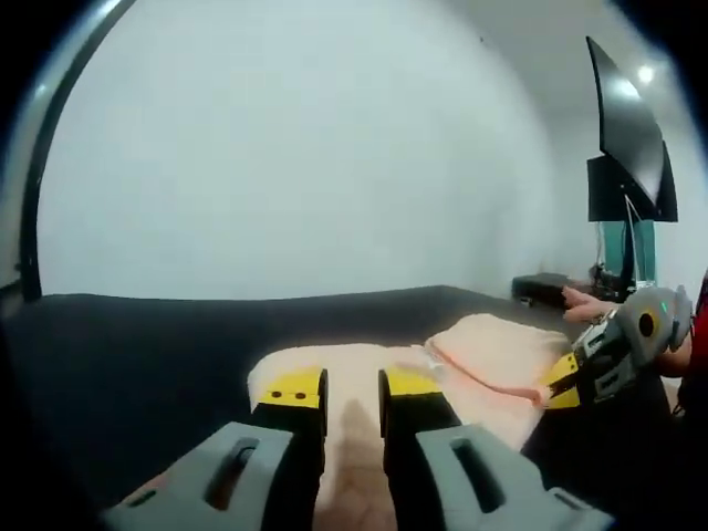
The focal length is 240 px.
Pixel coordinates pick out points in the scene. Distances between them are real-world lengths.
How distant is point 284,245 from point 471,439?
0.47 m

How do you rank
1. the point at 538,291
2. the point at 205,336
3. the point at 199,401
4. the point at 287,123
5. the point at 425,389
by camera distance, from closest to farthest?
the point at 425,389
the point at 199,401
the point at 205,336
the point at 287,123
the point at 538,291

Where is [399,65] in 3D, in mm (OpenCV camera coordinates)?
(120, -603, 512)

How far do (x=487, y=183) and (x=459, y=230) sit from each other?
236 millimetres

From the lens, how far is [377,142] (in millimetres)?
532

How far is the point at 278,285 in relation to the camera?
1.538ft

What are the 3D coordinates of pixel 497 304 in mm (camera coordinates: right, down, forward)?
(353, 103, 525)

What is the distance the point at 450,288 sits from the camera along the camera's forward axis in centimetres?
71.7

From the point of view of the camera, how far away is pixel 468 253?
0.77 meters

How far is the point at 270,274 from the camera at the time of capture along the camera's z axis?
45.7 centimetres

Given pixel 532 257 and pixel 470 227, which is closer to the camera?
pixel 470 227

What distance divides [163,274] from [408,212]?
23.75 inches

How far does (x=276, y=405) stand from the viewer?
69 millimetres

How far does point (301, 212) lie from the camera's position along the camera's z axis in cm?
47.1

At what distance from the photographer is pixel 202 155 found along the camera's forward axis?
0.34 metres

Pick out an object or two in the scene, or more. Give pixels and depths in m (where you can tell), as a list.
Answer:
- dark screen (625,111)
- dark table (133,343)
- peach towel (498,349)
- dark box (542,290): 0.886 m

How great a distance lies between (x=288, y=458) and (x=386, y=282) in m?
0.58

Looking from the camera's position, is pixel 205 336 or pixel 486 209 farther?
pixel 486 209
